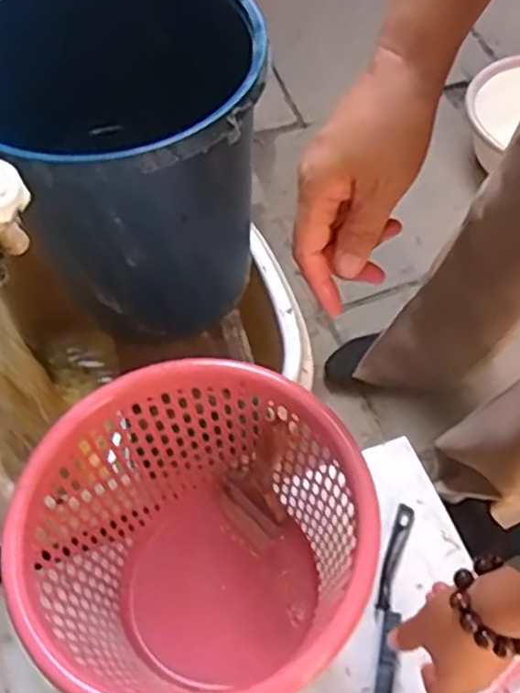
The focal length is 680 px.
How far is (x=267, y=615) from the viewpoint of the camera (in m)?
0.608

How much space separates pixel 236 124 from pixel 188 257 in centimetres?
15.9

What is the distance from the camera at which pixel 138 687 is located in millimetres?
546

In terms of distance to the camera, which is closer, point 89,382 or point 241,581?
point 241,581

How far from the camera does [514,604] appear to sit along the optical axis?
417mm

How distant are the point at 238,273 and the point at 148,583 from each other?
31.8 cm

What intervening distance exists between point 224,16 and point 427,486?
1.772 ft

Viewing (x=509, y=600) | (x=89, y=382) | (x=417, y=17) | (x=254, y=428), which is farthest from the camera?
(x=89, y=382)

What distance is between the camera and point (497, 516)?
1006 millimetres

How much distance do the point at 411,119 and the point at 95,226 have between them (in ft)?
0.862

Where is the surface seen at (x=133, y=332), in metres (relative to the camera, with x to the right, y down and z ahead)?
(-0.123, -0.013, 0.674)

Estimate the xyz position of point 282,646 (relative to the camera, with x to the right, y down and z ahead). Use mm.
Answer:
(20, 267, 589)

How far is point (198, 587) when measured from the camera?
62.7 centimetres

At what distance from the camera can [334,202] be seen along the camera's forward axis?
40.7cm

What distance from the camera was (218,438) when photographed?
1.894ft

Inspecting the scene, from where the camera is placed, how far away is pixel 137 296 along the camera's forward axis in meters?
0.628

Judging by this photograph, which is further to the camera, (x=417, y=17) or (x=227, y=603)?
(x=227, y=603)

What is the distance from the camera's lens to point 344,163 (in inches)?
15.47

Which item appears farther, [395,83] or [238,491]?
[238,491]

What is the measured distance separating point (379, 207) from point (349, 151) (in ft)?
0.120

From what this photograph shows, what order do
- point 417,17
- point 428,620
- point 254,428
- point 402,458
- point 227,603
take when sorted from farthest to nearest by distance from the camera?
point 402,458 > point 227,603 > point 254,428 > point 428,620 > point 417,17

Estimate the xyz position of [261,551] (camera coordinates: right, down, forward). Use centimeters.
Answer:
(0.2, 19.7, 64.4)

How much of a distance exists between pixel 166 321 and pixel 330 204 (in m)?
0.309
